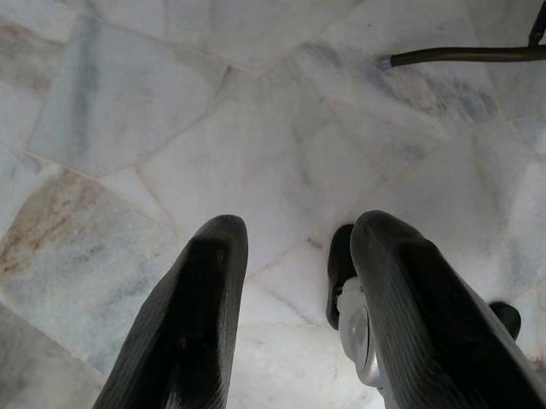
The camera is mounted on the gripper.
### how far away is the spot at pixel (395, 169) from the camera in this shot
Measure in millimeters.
682mm

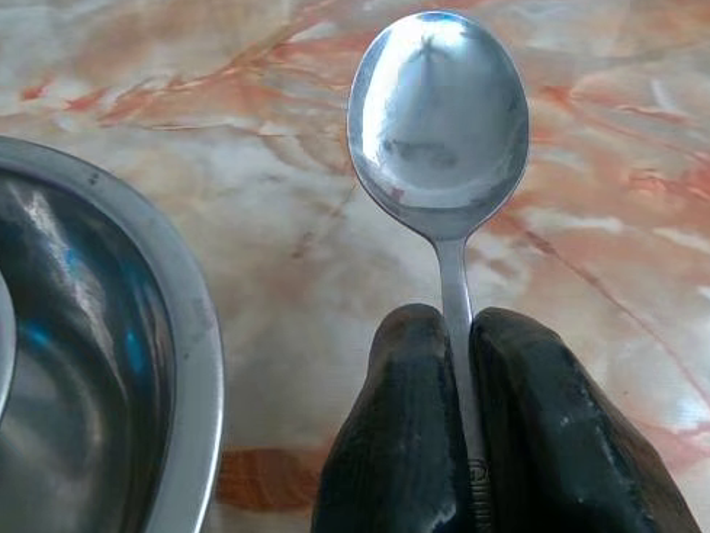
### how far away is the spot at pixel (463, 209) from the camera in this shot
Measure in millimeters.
127mm

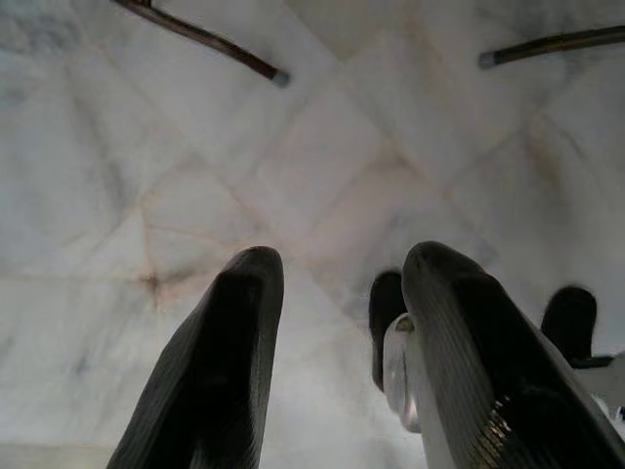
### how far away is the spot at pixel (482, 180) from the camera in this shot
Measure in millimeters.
664mm

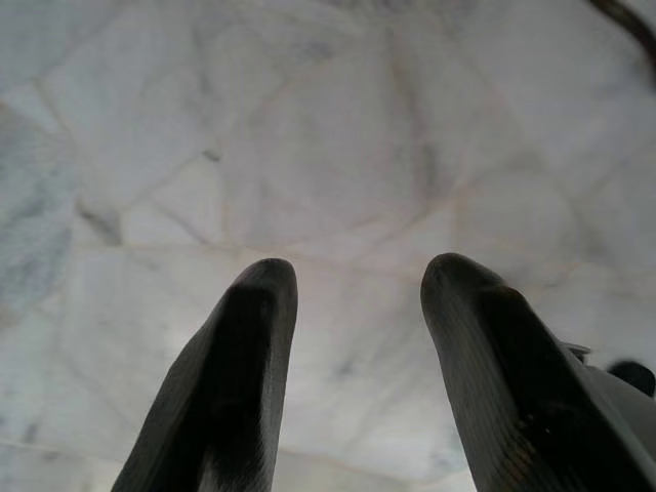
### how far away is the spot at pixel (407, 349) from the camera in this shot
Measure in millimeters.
684mm

